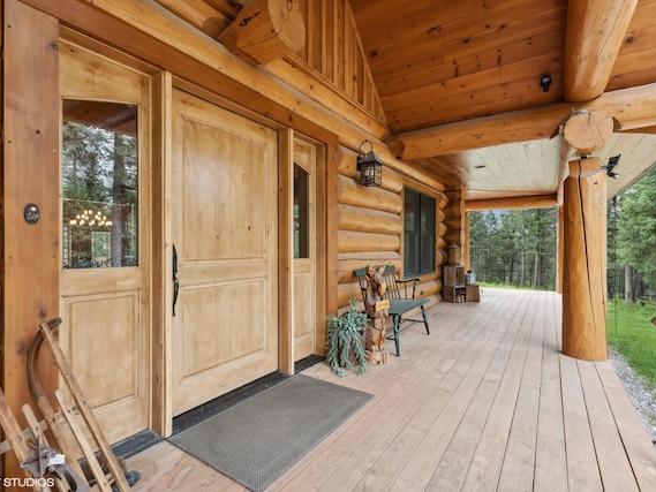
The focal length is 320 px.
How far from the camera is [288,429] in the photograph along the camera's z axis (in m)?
2.03

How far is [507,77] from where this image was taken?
353 cm

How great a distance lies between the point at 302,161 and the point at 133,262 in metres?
1.82

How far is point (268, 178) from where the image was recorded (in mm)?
2808

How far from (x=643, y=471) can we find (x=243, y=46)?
3457mm

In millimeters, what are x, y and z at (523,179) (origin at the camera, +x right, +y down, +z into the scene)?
(4093, -1394, 6591)

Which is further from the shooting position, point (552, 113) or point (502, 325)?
point (502, 325)

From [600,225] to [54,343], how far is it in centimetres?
446

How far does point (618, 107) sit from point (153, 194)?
4.31 meters

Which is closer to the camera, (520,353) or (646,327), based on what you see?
(520,353)

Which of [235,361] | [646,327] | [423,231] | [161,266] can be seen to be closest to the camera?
[161,266]

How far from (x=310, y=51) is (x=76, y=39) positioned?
80.7 inches

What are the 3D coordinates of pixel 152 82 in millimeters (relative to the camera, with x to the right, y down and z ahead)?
(-1079, -1008, 1947)

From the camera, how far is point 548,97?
3.53m

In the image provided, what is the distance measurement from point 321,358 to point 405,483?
175cm

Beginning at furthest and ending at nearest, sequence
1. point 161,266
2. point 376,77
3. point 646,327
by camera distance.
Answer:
point 646,327 > point 376,77 > point 161,266

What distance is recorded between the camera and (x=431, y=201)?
6.58m

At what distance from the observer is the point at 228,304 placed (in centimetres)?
250

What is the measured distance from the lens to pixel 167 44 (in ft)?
6.15

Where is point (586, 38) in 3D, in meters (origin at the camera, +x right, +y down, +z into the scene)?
(1.91, -1.53, 2.33)

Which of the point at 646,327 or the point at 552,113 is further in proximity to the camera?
the point at 646,327

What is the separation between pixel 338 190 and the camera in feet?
11.4

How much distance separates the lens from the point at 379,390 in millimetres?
2583
